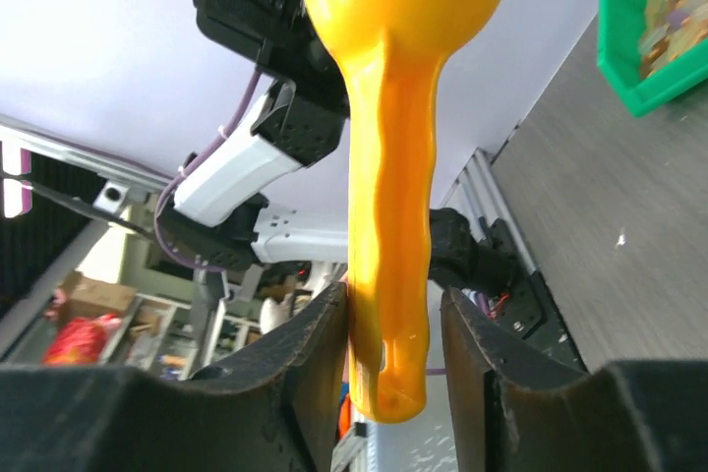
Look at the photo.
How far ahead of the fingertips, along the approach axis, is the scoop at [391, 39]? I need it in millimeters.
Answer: 25mm.
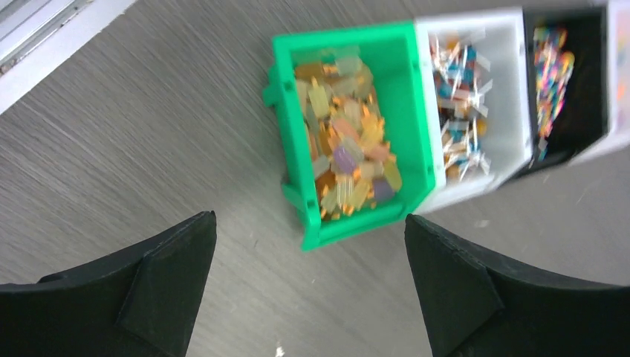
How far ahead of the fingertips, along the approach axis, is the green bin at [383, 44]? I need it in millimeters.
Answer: 175mm.
